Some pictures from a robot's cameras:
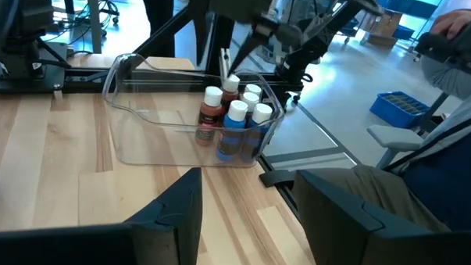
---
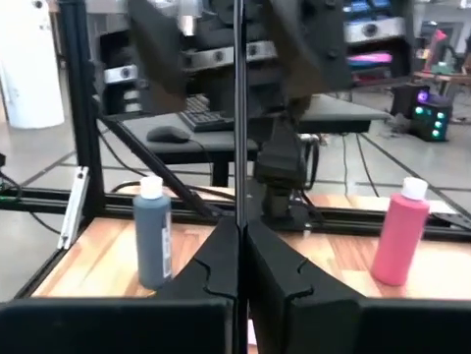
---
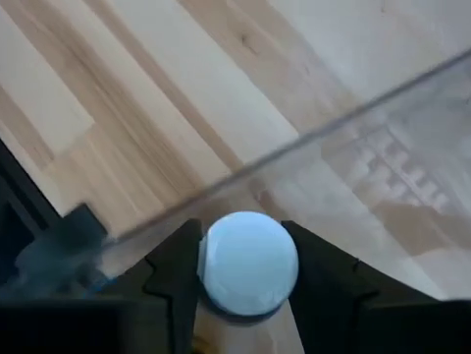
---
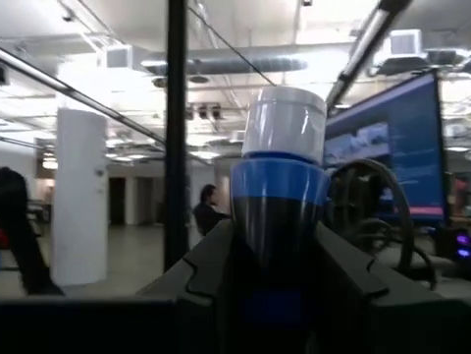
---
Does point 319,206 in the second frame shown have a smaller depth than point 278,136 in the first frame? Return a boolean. True
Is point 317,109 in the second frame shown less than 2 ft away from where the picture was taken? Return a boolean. False
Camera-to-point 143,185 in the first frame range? 1.1 ft
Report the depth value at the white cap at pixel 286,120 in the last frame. 0.3 ft
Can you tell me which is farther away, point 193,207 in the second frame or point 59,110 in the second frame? Point 59,110 in the second frame
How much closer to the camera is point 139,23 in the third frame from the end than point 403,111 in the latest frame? 2.6 ft
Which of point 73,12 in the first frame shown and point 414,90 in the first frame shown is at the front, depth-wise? Point 73,12 in the first frame shown
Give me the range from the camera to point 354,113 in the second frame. 3.3 ft
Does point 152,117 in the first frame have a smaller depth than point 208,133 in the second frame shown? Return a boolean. True
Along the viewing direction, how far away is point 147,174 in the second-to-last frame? 0.6 ft
